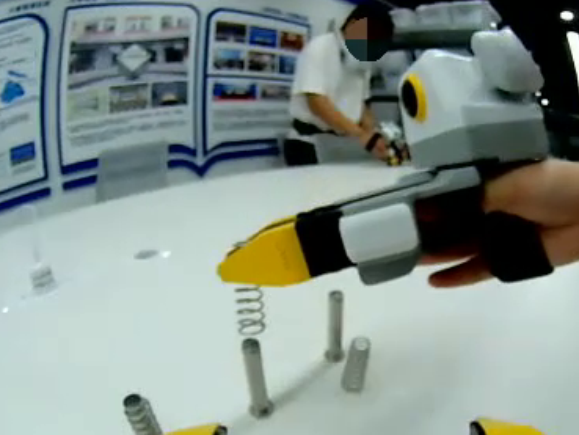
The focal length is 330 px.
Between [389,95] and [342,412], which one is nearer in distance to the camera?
[342,412]

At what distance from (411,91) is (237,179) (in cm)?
98.2

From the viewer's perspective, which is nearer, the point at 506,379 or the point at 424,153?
the point at 424,153

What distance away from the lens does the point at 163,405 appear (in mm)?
199

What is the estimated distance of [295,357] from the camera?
0.251m

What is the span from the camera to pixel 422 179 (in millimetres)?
179

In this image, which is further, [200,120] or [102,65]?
[200,120]

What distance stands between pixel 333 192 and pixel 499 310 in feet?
2.005

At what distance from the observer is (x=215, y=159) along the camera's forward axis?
2398mm

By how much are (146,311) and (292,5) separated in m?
2.831

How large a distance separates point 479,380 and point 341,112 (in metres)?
1.391

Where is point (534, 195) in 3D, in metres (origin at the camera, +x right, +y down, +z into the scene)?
(0.115, -0.015, 0.128)

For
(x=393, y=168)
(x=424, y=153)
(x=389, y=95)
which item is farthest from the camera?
(x=389, y=95)

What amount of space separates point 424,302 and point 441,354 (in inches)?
3.48

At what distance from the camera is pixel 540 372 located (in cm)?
19.4

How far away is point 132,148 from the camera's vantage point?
1645mm

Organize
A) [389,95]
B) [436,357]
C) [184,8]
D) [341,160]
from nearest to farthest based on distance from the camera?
1. [436,357]
2. [341,160]
3. [184,8]
4. [389,95]

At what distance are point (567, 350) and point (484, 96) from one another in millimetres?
259

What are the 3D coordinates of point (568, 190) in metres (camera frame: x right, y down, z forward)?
(0.134, -0.019, 0.120)

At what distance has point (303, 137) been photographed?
63.39 inches

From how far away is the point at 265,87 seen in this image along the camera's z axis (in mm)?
2502

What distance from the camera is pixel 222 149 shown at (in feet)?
7.893

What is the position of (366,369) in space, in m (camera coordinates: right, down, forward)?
(0.056, 0.113, 0.224)
